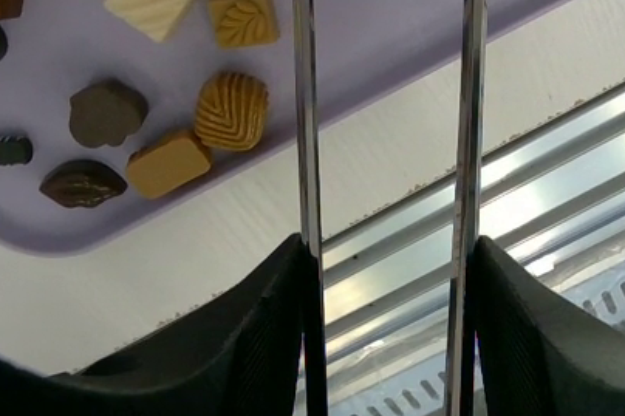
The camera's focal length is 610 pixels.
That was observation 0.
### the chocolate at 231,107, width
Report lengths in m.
0.026m

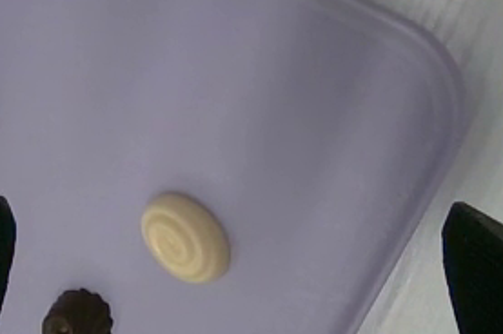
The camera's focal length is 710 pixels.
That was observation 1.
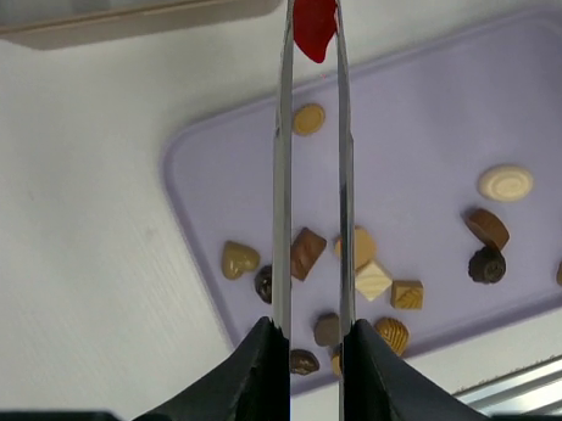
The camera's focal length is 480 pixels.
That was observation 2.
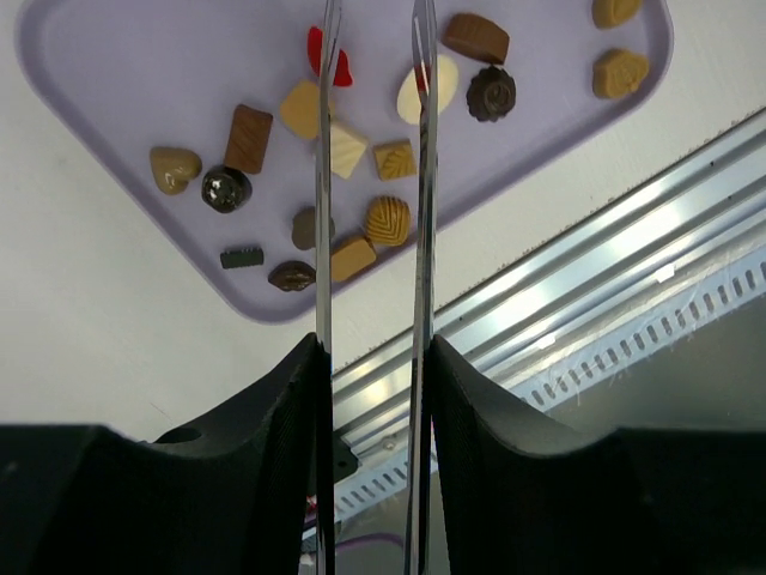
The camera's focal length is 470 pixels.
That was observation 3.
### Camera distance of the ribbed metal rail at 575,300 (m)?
0.339m

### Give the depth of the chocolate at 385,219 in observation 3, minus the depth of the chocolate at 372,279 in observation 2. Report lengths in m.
-0.070m

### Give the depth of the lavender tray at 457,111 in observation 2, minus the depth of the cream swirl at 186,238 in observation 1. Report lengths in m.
0.073m

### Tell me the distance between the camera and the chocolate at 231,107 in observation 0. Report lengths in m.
0.233m

